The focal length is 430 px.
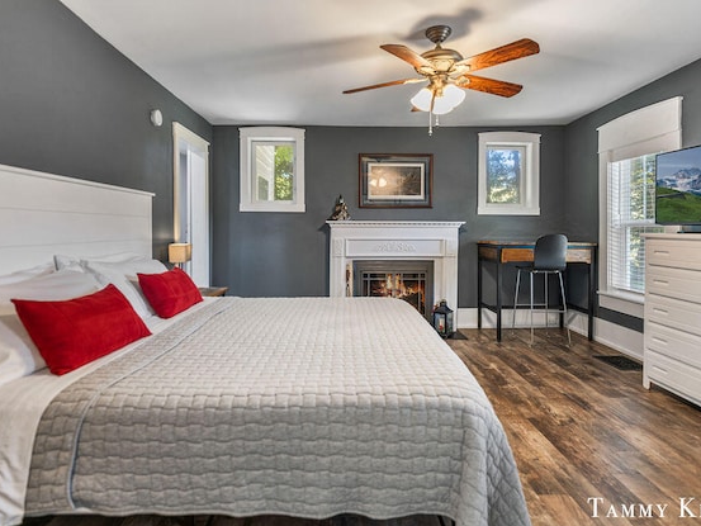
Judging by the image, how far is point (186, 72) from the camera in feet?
11.3

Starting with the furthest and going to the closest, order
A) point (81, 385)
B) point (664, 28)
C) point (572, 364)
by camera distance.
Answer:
point (572, 364), point (664, 28), point (81, 385)

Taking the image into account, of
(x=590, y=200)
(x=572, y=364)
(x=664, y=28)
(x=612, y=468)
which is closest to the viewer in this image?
(x=612, y=468)

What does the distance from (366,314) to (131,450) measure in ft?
4.99

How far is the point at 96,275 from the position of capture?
7.46 feet

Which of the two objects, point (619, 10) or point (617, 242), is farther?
point (617, 242)

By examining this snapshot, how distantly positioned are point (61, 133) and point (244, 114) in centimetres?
239

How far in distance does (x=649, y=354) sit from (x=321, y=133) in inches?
153

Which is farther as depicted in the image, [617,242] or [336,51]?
[617,242]

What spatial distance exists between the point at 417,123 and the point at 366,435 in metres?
4.35

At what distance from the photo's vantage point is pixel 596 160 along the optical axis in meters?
4.49

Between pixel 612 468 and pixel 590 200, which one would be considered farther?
pixel 590 200

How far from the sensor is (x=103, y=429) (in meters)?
1.29

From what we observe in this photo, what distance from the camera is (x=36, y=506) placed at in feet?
4.13

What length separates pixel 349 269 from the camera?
16.7ft

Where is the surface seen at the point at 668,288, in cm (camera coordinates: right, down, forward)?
(219, 17, 291)

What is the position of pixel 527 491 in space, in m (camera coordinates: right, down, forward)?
(0.77, 0.99, 1.86)

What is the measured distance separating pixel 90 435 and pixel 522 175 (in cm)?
515

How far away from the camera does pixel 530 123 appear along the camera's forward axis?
5.01 m

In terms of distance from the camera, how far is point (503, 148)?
5224 mm

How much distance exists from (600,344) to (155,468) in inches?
174

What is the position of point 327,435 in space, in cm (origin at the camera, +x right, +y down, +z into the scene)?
(-7, 52, 130)

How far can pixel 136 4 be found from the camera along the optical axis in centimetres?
240
